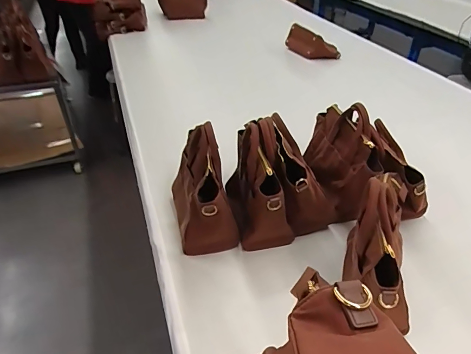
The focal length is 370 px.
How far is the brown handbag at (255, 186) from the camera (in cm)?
85.7
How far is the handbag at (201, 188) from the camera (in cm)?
82.5
